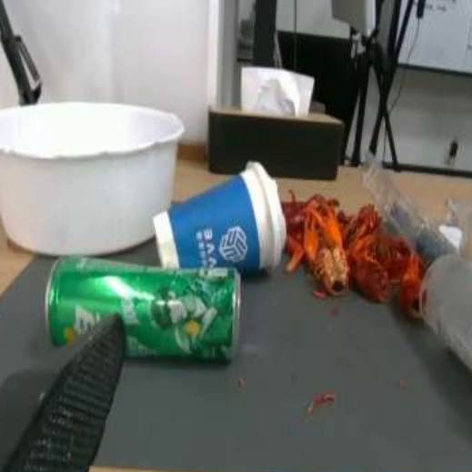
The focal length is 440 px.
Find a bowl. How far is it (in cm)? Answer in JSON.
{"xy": [83, 172], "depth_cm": 42.0}
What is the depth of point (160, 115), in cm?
57.7
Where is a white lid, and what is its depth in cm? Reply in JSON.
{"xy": [167, 252], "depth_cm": 41.9}
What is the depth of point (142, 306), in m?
0.33
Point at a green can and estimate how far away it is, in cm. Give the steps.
Position in the image: (179, 313)
Endpoints: (46, 302), (238, 316)
Size in the image = sqrt((238 - 46)**2 + (316 - 302)**2) = 193 px
Real size ~ 14.1 cm
Depth = focal length * real size / size in the image = 440 * 14.1 / 193 = 32.1 cm
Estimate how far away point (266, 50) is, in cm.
93.1
